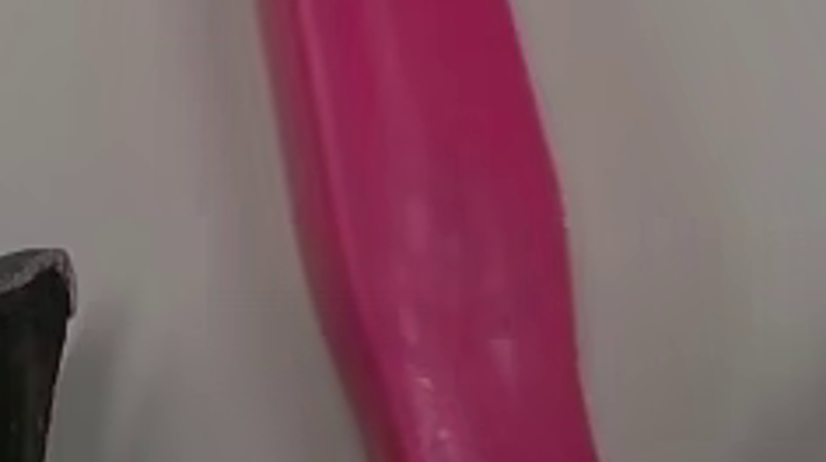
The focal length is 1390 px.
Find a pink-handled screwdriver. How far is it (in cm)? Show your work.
Position in the image: (432, 267)
Edges: (338, 361), (575, 311)
Size in the image = √((575 − 338)² + (361 − 311)²) = 242 px
True size ≈ 1.8 cm
Depth = focal length × true size ÷ size in the image = 1390 × 1.8 ÷ 242 = 10.3 cm
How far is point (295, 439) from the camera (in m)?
0.111
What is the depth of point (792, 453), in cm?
11.3
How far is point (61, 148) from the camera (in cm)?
12.2
